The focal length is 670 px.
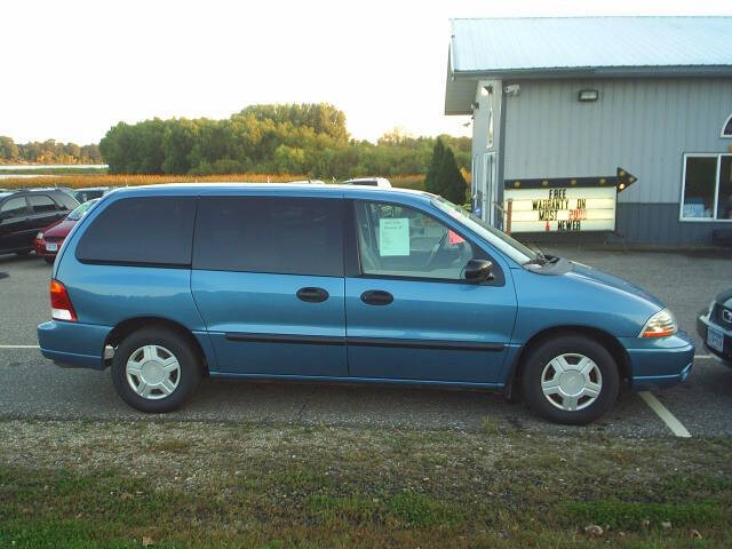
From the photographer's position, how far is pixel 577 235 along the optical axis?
15211mm

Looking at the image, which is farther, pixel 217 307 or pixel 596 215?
pixel 596 215

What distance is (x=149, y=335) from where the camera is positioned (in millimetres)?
5070

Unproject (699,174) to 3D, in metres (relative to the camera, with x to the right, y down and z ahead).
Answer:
(7.69, -2.31, 15.47)

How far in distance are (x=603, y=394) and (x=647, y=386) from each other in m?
0.35

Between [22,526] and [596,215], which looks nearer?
[22,526]

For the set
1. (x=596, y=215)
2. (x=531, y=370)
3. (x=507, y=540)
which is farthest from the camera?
(x=596, y=215)

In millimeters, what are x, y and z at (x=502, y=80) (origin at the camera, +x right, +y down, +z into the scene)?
(3125, -4433, 15328)

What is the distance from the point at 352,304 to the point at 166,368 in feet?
5.05

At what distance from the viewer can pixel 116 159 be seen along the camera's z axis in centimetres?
7444

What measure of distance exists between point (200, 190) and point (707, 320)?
4.39m

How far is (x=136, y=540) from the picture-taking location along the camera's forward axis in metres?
3.24

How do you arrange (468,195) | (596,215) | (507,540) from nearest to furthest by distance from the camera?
(507,540) → (596,215) → (468,195)

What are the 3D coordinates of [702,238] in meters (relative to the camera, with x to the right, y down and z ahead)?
(7.83, -0.84, 15.58)

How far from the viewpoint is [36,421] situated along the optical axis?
5.00m

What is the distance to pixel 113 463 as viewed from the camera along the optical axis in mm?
4203

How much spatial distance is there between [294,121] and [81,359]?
71761 millimetres

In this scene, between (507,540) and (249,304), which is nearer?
(507,540)

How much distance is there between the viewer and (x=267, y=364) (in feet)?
16.6

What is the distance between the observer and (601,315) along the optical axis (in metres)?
4.71

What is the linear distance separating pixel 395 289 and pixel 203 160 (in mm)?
65885

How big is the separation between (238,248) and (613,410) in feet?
10.3

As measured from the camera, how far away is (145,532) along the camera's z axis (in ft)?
10.9
